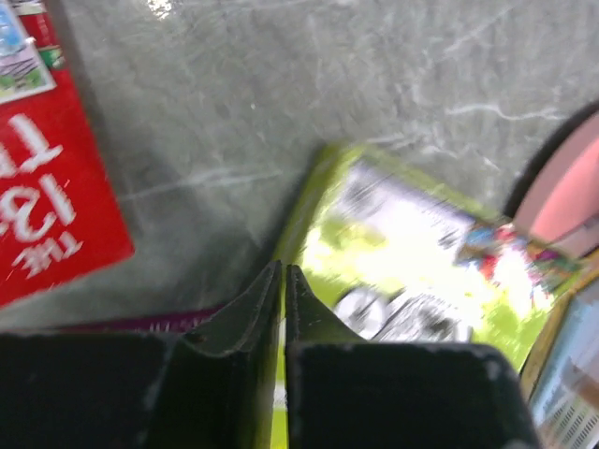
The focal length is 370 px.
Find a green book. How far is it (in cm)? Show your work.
Position in the image: (408, 261)
Edge pixels: (298, 203), (538, 334)
Span in the image = √((538 − 298)² + (334 − 203)²) = 273 px
Physical span ≈ 14.1 cm
Depth = focal length × physical span ÷ span in the image = 370 × 14.1 ÷ 273 = 19.1 cm
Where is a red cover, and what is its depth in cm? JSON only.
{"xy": [63, 231], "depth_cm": 12.3}
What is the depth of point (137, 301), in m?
0.169
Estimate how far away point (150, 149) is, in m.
0.140
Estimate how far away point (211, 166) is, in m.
0.155
